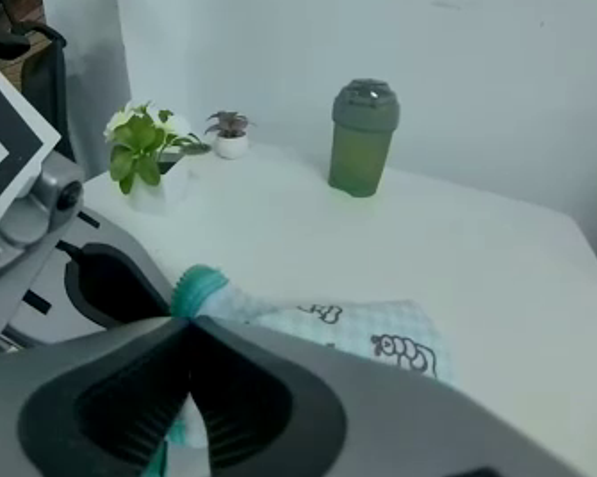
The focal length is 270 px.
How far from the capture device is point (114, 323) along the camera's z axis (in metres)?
0.109

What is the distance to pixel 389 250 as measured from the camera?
0.320m

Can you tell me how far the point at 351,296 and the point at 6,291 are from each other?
0.253 metres

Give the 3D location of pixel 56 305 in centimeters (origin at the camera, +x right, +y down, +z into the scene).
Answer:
(-10.0, 3.5, 8.6)

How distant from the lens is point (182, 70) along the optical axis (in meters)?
0.541

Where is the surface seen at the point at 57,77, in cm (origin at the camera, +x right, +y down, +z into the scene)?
(-39.5, -27.3, 27.9)

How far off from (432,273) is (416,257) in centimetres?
2.6

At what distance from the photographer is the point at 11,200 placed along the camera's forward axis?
57mm

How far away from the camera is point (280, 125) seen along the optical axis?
1.950 ft

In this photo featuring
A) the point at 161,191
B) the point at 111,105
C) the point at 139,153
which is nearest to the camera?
the point at 139,153

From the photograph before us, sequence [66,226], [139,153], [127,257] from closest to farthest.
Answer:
[66,226] → [127,257] → [139,153]

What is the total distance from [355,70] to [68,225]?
1.782ft

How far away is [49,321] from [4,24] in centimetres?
68.1

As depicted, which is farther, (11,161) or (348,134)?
(348,134)

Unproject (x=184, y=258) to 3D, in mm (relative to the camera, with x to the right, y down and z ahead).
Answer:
(-115, 24, 263)

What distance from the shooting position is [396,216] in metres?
0.374

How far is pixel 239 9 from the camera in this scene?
44.7 cm

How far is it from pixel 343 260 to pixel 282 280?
2.80 inches

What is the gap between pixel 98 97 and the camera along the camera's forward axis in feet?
1.559

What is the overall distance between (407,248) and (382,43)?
37.4 centimetres

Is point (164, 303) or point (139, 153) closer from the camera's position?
point (164, 303)

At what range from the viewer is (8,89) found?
2.33 inches

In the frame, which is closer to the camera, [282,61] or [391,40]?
[391,40]
